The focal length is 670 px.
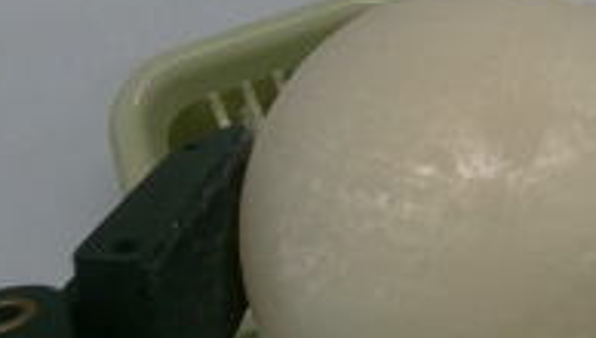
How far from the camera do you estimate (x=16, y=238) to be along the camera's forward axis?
190 mm

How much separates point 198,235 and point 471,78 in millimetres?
36

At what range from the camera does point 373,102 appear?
0.077 m

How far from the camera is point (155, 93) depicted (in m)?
0.168

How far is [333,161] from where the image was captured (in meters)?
0.077

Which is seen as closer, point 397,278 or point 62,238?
point 397,278

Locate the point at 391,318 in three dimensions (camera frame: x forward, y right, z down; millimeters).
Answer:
(72, 10, 16)

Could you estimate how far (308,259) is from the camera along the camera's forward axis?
0.251ft

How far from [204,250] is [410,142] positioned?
1.05 inches

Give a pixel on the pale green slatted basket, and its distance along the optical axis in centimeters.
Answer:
[164, 90], 17.0 centimeters

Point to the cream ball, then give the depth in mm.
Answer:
(496,238), 69 mm

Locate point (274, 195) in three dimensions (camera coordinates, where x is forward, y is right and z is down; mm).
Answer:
(81, -2, 3)

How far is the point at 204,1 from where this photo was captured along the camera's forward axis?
0.215m

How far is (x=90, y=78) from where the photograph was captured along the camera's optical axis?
0.209 m

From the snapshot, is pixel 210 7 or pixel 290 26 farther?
pixel 210 7

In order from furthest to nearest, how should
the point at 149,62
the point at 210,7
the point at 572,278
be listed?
1. the point at 210,7
2. the point at 149,62
3. the point at 572,278

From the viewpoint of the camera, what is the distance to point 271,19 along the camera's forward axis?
171 millimetres
